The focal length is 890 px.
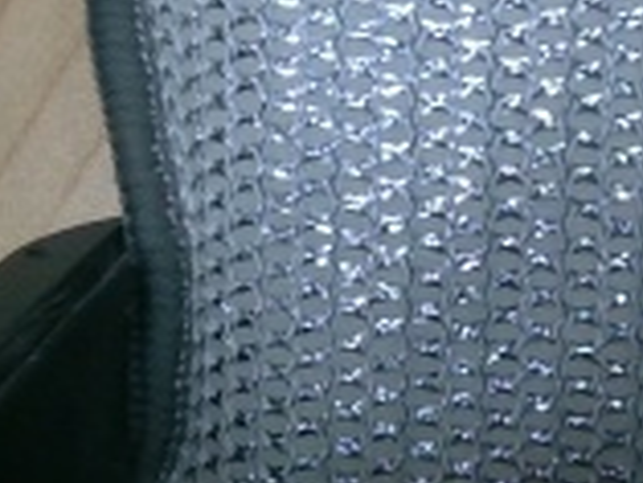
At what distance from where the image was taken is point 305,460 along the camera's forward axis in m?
0.081

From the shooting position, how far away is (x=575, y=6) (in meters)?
0.073

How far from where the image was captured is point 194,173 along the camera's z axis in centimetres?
8.1

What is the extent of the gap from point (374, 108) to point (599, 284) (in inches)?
0.98

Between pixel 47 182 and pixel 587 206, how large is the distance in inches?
2.52

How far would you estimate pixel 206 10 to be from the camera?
0.079 meters

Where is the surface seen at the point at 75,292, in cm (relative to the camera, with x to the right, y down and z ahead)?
(-2.0, 0.4, 7.9)

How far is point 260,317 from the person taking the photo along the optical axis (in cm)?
8.1

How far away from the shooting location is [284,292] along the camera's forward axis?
8.0cm

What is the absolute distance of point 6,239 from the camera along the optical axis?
110mm

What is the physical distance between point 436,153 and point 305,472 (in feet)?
0.101

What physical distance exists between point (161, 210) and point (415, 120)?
2.4 cm

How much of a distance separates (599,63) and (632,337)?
0.079 feet

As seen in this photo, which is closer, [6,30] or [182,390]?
[182,390]

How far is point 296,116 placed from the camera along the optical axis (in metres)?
0.078

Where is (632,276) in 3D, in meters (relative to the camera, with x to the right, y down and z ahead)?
(0.027, 0.003, 0.075)

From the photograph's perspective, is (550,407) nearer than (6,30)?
Yes

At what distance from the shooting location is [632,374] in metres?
0.075

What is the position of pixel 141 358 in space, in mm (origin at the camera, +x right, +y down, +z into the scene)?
(-16, 11, 86)
